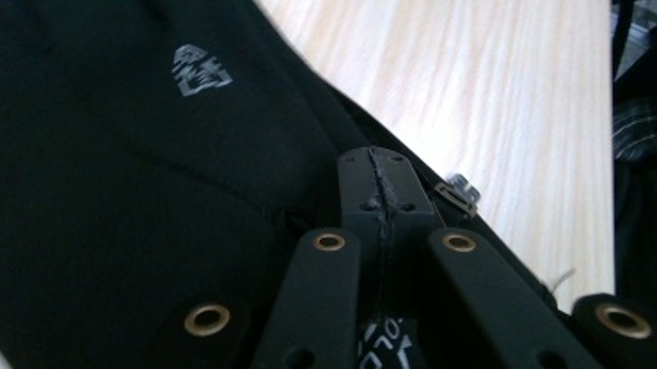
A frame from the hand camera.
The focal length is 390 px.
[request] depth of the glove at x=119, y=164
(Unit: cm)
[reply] 9.4 cm
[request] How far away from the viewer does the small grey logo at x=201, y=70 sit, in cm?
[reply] 11.2 cm
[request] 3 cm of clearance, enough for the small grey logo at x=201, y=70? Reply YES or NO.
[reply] YES
